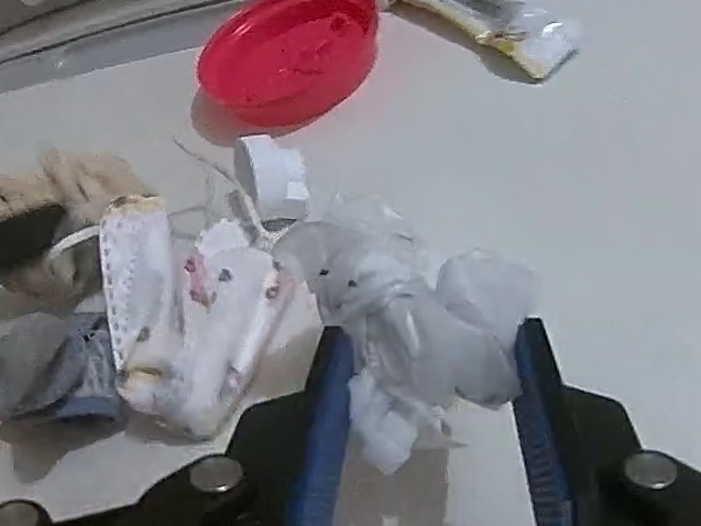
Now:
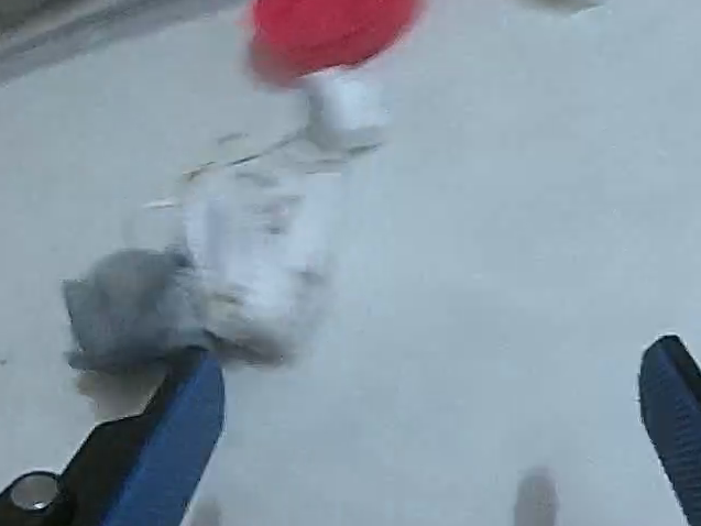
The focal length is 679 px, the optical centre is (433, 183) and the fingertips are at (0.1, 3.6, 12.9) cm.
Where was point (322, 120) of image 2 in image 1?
[250, 187]
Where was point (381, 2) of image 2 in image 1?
[328, 61]
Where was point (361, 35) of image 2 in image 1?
[303, 97]
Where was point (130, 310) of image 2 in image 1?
[26, 378]
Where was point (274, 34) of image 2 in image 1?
[218, 88]
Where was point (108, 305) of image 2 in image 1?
[4, 371]
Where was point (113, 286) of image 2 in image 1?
[11, 353]
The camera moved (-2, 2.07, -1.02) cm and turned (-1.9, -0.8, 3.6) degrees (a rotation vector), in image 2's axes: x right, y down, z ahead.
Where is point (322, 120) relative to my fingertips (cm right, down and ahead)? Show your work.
Match in image 1: (250, 187)
Lens distortion: small
Corrected for the turn = (250, 187) rotated by (1.9, 0.8, -3.6) degrees = (260, 176)
Disparity in x = 260 - 322 = -62 px
Pixels from centre = 260 - 433 = -173 px
Depth = (focal length * move right - pixels from centre * move ahead) / disparity = (679 * (-2) - (-173) * (-1.02)) / (-62) = (-1358 - 176.46) / (-62) = -1534.46 / (-62) = 24.7 cm
Right of the camera = (x - centre x) * depth / focal length = (322 - 433) * 24.7 / 679 = -4.0 cm
Down from the camera = (y - centre y) * depth / focal length = (120 - 183) * 24.7 / 679 = -2.3 cm
From the fingertips = (right, down, depth) - fingertips = (-4.0, -2.3, 24.7) - (0.1, 3.6, 12.9) = (-4.1, -5.9, 11.8) cm
Is that point where the fingertips would close? no
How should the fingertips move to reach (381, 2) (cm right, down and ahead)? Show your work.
Match in image 1: (328, 61)
Lens distortion: small
Corrected for the turn = (328, 61) rotated by (1.9, 0.8, -3.6) degrees = (329, 44)
Disparity in x = 329 - 381 = -52 px
Pixels from centre = 329 - 433 = -104 px
Depth = (focal length * move right - pixels from centre * move ahead) / disparity = (679 * (-2) - (-104) * (-1.02)) / (-52) = (-1358 - 106.08) / (-52) = -1464.08 / (-52) = 28.2 cm
Right of the camera ~ -2.2 cm
Down from the camera ~ -7.8 cm
From the fingertips = (right, down, depth) - fingertips = (-2.2, -7.8, 28.2) - (0.1, 3.6, 12.9) = (-2.3, -11.4, 15.3) cm
Is that point where the fingertips would close? no
